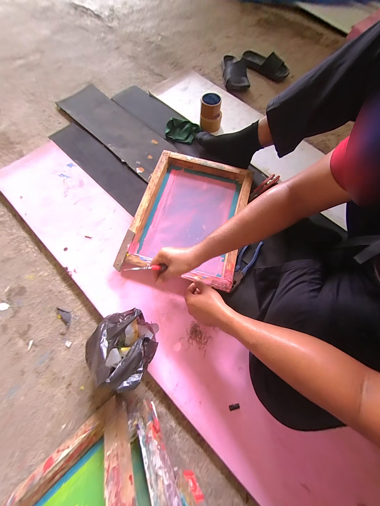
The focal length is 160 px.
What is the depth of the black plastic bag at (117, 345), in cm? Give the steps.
Opposite edges: (122, 312), (122, 392)
Real span ≈ 19.6 cm
Span in pixels = 392 - 312 = 80 px
Distance = focal length * real span / span in pixels = 160 * 19.6 / 80 = 39.2 cm
